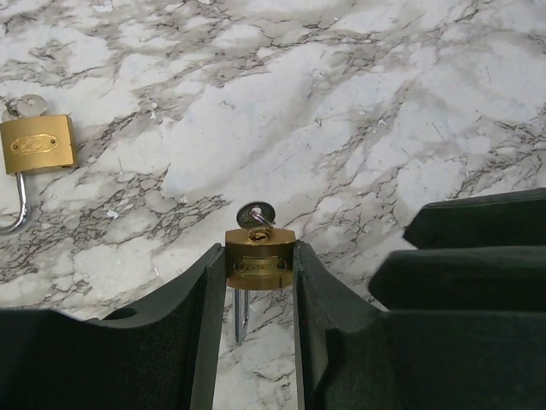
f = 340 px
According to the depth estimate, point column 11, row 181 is 26 cm from the camera.
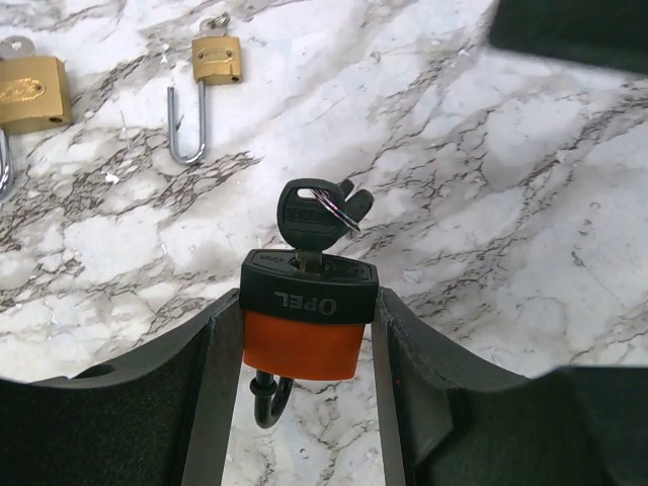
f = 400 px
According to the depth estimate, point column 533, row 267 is 23 cm from the camera.
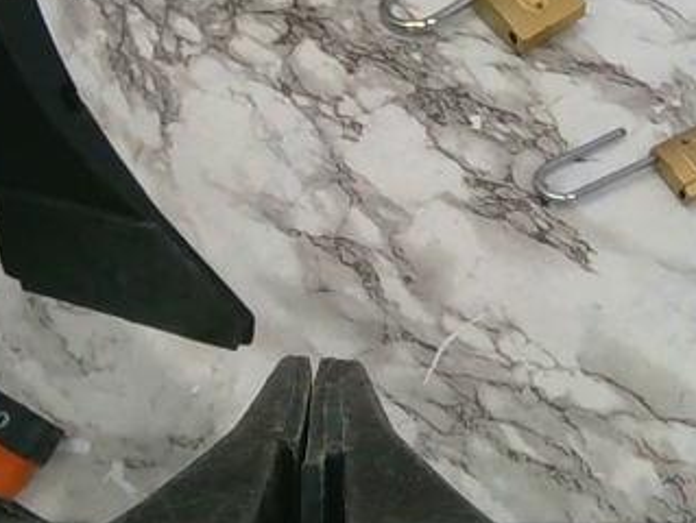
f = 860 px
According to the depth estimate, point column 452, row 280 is 37 cm from the camera.
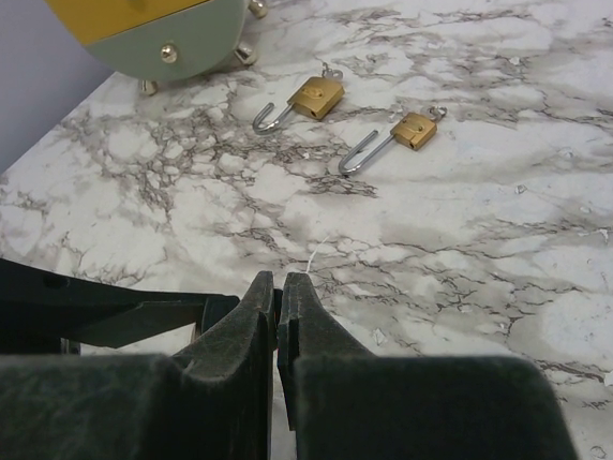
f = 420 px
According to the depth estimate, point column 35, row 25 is 61 cm from the camera.
